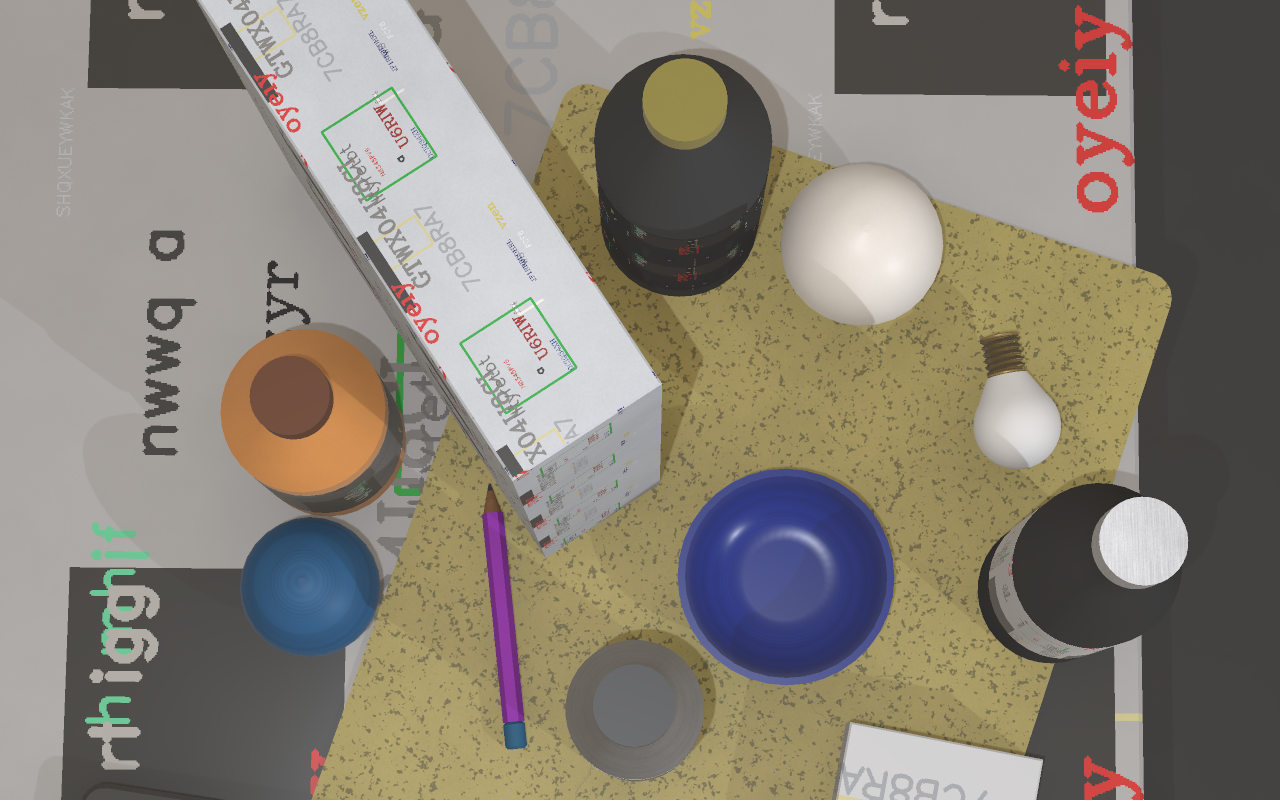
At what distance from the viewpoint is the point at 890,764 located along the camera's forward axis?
45.55 inches

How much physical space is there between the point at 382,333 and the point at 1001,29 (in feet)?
0.968

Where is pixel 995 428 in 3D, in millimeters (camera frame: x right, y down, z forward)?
(145, 12, 1172)

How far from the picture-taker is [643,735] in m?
1.045

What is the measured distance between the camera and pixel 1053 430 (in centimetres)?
117.5

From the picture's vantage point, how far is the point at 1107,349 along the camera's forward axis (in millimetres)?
1209

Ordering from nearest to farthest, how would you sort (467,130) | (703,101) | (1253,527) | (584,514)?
(467,130)
(703,101)
(584,514)
(1253,527)

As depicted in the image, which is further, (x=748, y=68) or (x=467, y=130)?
(x=748, y=68)

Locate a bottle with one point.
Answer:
(681, 173)

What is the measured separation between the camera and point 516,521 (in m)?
1.200

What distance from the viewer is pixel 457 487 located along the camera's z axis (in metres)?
1.202

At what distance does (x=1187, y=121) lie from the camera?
203.9 cm

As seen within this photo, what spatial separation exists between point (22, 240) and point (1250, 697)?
1061mm

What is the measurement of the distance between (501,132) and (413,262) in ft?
1.027

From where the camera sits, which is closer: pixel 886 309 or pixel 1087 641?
pixel 1087 641

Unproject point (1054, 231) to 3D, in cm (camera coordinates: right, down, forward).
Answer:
(17.6, -7.2, 121.8)

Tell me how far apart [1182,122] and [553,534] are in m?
1.032

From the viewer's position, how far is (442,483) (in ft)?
3.946
